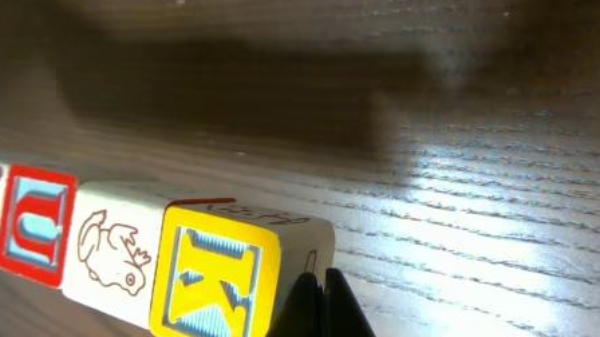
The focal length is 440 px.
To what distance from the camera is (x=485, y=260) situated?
13.1 centimetres

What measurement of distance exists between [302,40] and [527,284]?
10.0cm

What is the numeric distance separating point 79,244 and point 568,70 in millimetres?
133

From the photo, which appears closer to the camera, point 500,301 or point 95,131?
point 500,301

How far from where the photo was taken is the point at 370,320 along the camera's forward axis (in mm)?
160

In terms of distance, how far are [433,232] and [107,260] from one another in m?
0.09

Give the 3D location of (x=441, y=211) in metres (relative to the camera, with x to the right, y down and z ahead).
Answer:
(0.043, 0.013, 0.133)

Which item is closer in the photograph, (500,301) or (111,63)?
(500,301)

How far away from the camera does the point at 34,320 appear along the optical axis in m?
0.30

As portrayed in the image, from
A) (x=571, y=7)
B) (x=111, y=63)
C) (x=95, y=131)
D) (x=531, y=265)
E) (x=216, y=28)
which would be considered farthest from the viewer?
(x=95, y=131)

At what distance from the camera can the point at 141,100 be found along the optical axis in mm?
178

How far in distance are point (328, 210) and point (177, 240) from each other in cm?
6.3

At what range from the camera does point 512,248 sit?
0.413 ft

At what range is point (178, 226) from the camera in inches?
4.05

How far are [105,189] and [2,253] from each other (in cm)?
4.7

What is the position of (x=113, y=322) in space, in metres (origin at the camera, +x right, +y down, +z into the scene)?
(-0.105, 0.087, 0.249)

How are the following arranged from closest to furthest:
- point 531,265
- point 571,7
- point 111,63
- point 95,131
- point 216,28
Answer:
point 571,7, point 531,265, point 216,28, point 111,63, point 95,131

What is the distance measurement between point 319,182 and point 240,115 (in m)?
0.04

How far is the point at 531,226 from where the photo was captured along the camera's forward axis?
121 millimetres

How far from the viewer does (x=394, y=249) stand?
0.476 feet

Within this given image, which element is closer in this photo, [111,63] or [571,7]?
[571,7]

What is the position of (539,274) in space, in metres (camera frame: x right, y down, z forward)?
(0.069, 0.031, 0.125)

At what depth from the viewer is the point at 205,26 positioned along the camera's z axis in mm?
150
